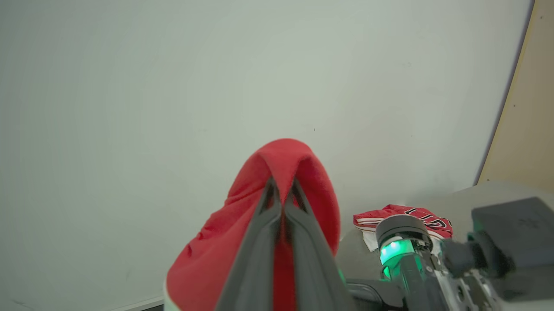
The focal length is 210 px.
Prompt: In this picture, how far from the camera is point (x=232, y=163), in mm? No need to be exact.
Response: Roughly 646 millimeters.

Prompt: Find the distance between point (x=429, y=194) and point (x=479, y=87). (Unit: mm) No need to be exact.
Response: Roughly 624 millimeters.

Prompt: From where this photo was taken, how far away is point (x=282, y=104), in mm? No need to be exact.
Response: Roughly 660 millimeters.

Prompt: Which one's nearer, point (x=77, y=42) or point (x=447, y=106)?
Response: Point (x=77, y=42).

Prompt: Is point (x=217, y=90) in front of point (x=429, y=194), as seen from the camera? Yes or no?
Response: Yes.

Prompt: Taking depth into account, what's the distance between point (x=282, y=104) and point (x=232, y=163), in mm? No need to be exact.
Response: Roughly 240 millimeters.

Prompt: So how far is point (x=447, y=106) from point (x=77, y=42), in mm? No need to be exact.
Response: Roughly 1377 millimeters.

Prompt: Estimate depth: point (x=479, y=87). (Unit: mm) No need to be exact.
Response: Roughly 1076 millimeters.

